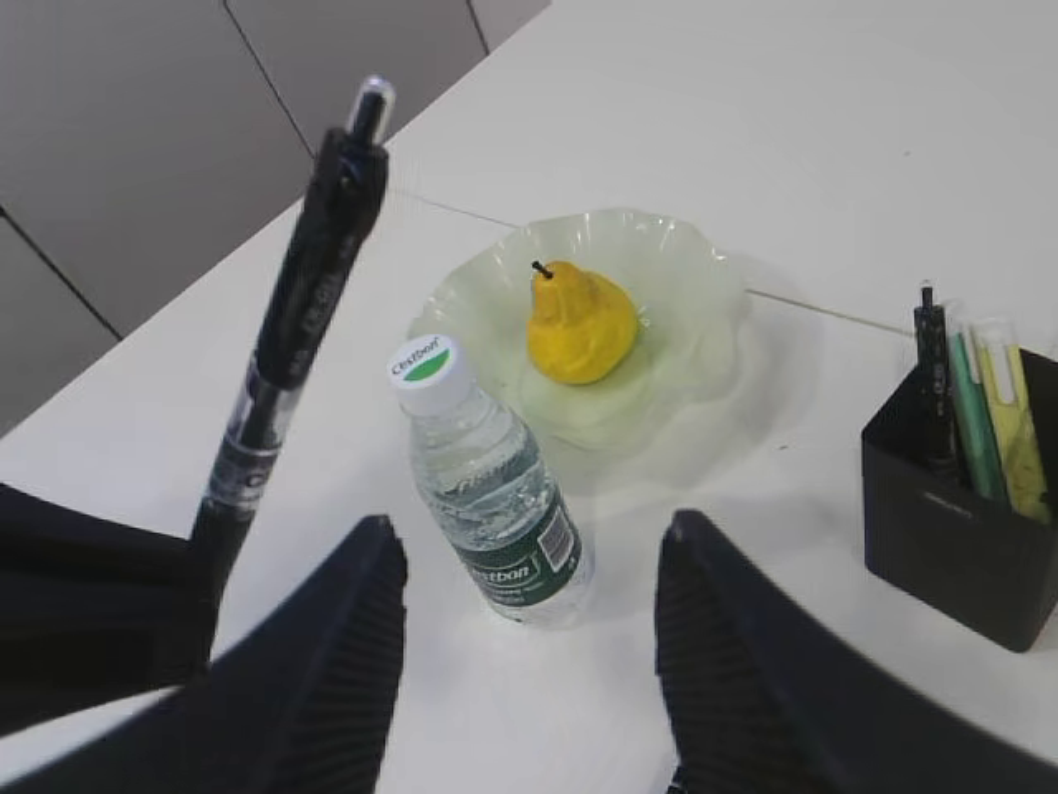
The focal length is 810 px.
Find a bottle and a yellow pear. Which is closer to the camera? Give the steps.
Bottle: pixel (483, 478), depth ~ 34.6 cm
Yellow pear: pixel (582, 330), depth ~ 49.9 cm
Comparison: 34.6 < 49.9
Closer to the camera: bottle
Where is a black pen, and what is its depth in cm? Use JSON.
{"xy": [931, 338], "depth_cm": 33.4}
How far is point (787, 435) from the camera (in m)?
0.465
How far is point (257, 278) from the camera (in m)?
0.766
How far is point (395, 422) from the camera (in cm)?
57.2
